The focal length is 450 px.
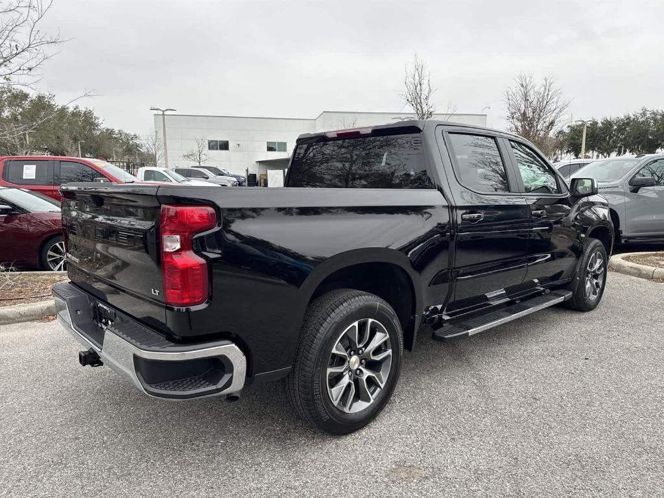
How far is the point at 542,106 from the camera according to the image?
2495 cm

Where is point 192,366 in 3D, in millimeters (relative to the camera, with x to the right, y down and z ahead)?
(-657, 551, 2121)

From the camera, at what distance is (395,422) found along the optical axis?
110 inches

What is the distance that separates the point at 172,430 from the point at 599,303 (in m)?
4.86

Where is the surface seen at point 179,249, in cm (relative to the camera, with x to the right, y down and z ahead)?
(-68, 0, 202)

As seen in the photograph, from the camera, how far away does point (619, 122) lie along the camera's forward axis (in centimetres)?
4606

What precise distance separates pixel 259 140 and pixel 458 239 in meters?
52.0

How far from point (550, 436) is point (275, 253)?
190 centimetres

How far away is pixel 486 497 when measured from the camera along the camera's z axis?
2111mm

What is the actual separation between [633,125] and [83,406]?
2096 inches

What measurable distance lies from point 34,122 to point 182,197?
6160 mm

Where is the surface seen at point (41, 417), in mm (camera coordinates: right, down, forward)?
(-1828, 1058, 2834)

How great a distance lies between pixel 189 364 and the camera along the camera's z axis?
2.11 m

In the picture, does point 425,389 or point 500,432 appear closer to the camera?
point 500,432

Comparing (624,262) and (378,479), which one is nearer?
(378,479)

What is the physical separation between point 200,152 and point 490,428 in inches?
1905

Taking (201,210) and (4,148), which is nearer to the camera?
(201,210)

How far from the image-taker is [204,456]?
2.45m

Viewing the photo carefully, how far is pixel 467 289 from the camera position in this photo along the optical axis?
11.0 ft

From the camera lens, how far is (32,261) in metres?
6.18

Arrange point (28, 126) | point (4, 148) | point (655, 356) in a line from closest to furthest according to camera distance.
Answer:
point (655, 356)
point (28, 126)
point (4, 148)

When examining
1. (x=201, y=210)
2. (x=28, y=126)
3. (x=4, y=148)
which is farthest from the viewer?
(x=4, y=148)

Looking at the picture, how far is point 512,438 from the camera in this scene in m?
2.58
